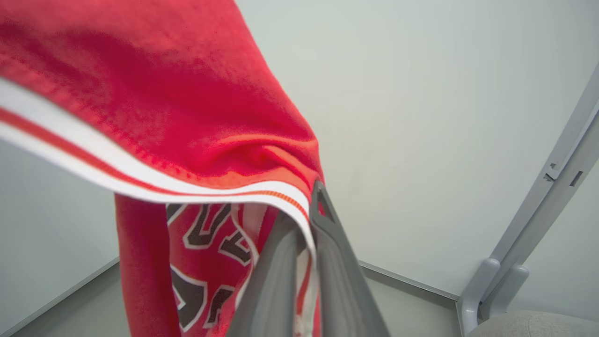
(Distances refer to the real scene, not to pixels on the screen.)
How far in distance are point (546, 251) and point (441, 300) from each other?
0.317m

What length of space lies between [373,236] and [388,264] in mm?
102

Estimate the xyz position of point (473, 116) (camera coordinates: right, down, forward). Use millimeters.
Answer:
(371, -108, 479)

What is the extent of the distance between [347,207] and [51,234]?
2.326 ft

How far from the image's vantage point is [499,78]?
1.442 ft

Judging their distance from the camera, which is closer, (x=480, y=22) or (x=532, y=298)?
(x=480, y=22)

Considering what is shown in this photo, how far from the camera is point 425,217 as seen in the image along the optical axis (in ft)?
1.941

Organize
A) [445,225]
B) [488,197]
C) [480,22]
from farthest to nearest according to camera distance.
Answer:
[445,225] > [488,197] > [480,22]

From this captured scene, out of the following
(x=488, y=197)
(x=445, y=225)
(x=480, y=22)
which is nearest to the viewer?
(x=480, y=22)

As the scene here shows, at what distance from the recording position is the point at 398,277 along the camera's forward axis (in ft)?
2.249

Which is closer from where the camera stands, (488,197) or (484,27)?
(484,27)

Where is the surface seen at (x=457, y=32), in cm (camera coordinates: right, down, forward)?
(31.2, -26.5, 43.8)

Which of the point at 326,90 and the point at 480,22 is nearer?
the point at 480,22

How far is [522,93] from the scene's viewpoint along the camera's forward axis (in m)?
0.433

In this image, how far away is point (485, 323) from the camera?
1.248ft

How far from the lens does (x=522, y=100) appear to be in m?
0.437

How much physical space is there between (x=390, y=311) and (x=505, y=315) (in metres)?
0.344

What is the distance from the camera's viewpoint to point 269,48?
0.591 meters

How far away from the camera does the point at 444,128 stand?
50.7cm

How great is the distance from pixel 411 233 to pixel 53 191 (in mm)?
848

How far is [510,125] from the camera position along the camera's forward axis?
0.458m

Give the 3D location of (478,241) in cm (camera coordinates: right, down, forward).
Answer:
(44.8, 18.5, 56.0)

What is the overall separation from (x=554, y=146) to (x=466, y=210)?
8.41 inches
